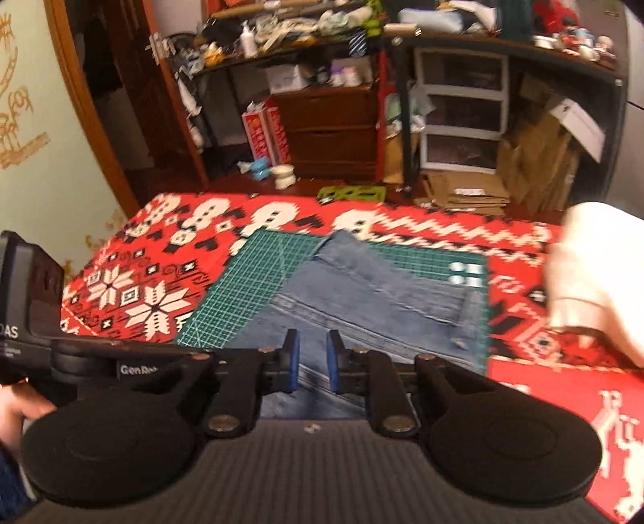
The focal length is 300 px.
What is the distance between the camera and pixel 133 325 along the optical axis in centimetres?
32.2

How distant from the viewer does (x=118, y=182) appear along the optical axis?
3.956 ft

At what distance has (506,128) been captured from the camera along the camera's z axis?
44.50 inches

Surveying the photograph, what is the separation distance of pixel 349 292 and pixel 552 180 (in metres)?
1.240

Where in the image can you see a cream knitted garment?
(595, 282)

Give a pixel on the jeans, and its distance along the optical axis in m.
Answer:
(362, 298), 0.255 m

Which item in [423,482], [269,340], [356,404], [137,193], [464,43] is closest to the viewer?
[423,482]

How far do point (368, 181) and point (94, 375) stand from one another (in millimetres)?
1408

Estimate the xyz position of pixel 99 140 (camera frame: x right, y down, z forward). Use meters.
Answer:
(-0.978, -0.570, 1.044)

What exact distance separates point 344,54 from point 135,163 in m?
2.199

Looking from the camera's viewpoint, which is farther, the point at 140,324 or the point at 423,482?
the point at 140,324

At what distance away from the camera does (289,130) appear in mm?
1439

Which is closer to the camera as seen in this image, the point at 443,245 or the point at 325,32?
the point at 443,245

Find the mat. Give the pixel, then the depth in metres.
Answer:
(250, 290), 0.329 metres

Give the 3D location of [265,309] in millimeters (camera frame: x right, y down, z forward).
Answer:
(-38, 40, 253)

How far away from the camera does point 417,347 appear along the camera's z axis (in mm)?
214

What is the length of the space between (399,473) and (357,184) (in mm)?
1425

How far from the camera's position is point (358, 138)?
1.298 m

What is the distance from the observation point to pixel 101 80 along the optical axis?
1.718 m

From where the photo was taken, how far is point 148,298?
35.4cm
